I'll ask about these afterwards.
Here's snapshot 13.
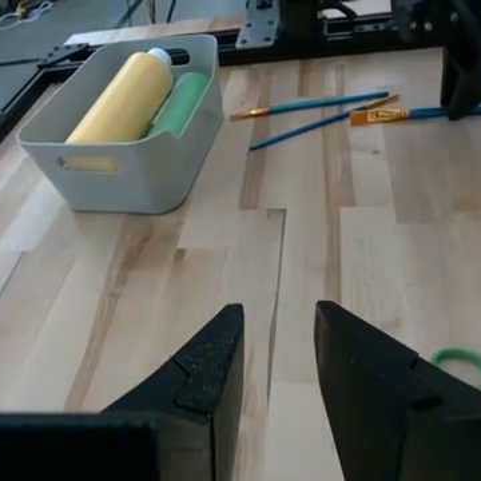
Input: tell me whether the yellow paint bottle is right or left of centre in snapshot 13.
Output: Left
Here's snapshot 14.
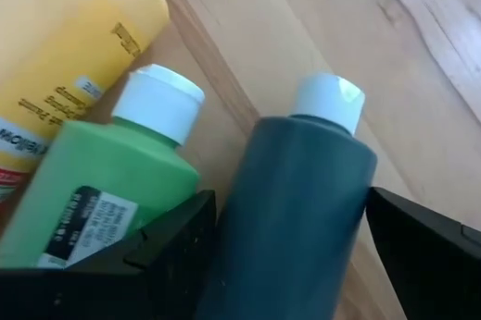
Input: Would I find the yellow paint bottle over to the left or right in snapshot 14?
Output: Left
